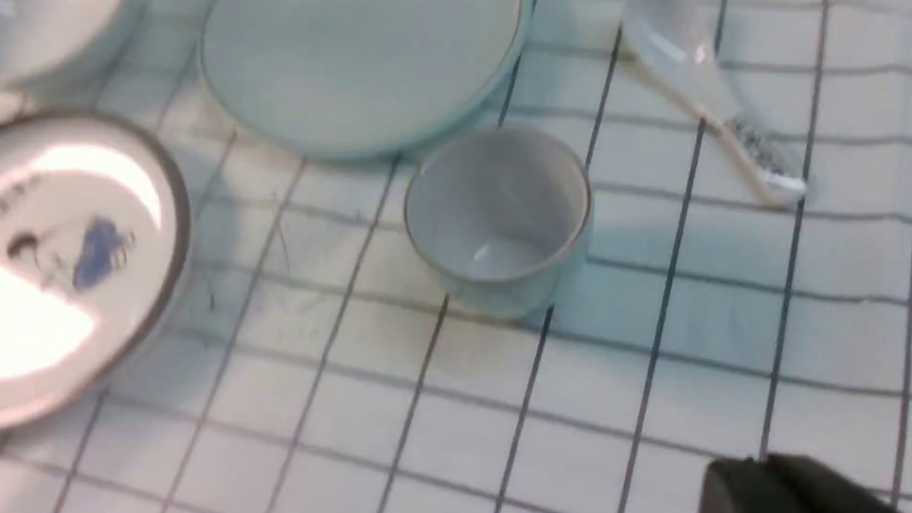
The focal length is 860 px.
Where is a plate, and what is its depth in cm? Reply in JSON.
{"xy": [17, 276], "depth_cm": 45.0}
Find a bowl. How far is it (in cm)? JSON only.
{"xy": [34, 11], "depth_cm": 54.2}
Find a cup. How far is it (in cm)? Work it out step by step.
Location: (497, 205)
Endpoints: (454, 140), (557, 293)
Apparent span = √((557 − 454)² + (293 − 140)²) = 184 px
Physical span ≈ 7.5 cm
Depth = focal length × physical span ÷ apparent span = 860 × 7.5 ÷ 184 = 35.1 cm
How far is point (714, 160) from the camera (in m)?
0.406
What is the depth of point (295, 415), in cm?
39.3
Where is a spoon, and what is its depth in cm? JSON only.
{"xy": [666, 35], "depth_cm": 42.7}
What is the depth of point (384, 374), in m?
0.393
